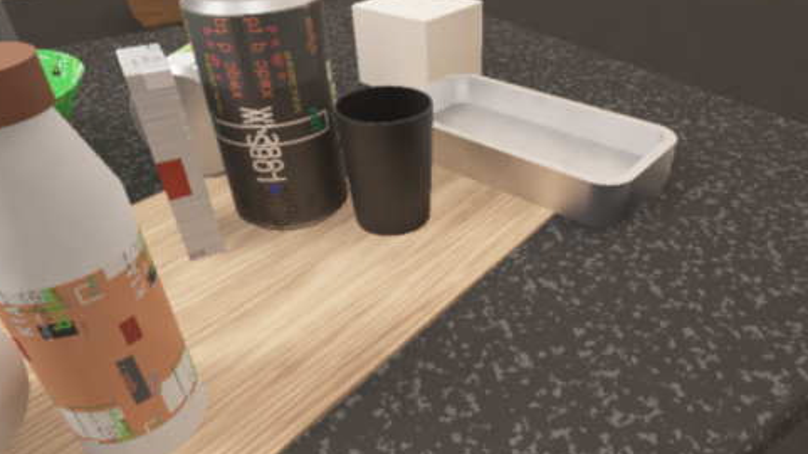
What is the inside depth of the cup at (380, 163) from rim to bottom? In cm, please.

6 centimeters

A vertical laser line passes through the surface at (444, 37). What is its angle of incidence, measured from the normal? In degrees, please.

90 deg

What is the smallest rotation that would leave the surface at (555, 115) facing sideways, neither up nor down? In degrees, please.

0 deg

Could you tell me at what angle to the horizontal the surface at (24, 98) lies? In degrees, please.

90 deg

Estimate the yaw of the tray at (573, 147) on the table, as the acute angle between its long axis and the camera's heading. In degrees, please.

44 deg

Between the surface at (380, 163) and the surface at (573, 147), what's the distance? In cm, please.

16 centimeters

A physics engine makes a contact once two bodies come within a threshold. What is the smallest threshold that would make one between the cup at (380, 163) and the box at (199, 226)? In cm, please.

7 centimeters

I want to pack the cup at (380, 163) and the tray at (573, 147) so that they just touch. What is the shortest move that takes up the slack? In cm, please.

4 centimeters

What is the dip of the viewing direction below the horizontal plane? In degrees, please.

34 deg

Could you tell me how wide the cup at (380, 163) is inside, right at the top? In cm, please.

5 centimeters

